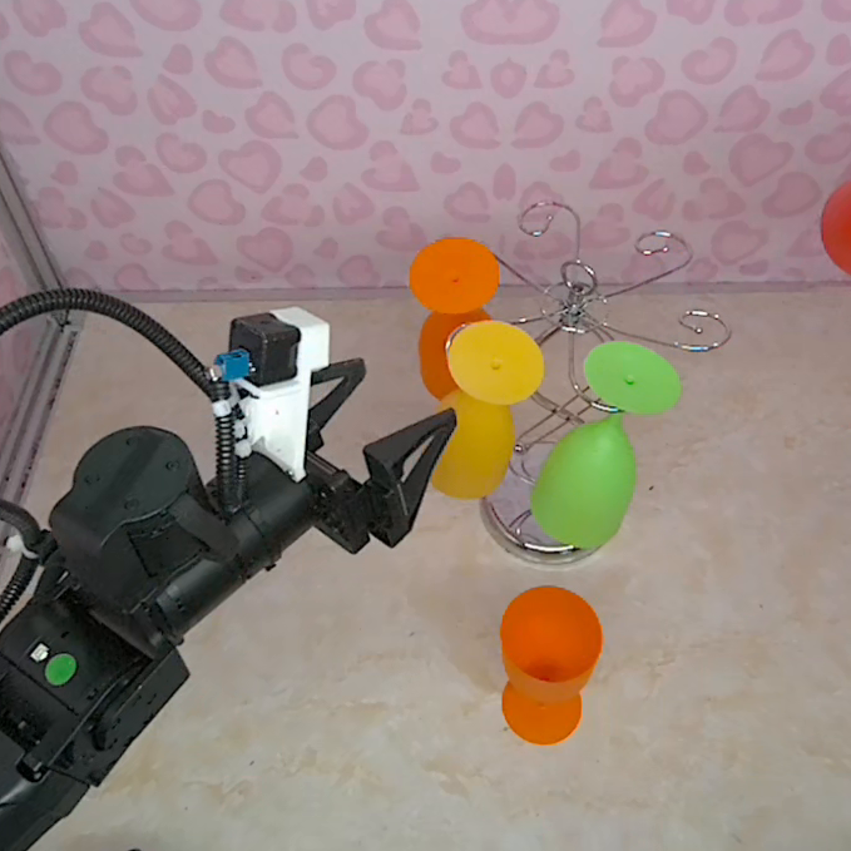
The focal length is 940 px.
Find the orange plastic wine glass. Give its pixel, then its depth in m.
(550, 637), 0.768 m
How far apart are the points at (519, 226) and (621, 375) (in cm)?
20.1
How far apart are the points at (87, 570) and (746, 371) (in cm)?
87.6
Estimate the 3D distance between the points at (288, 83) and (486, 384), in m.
0.508
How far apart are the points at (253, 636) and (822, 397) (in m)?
0.708
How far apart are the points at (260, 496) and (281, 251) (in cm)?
72.9
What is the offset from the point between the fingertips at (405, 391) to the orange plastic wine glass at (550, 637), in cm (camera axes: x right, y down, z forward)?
11.0, 20.4, 15.7
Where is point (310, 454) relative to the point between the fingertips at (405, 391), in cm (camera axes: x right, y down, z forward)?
-4.9, 3.3, -8.5
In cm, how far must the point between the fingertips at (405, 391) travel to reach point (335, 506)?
10.9
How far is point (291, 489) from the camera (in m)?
0.534
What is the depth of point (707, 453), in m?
1.074
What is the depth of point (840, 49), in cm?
100.9
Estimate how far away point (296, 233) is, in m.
1.193
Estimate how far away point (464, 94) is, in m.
1.042
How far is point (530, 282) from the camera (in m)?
0.797
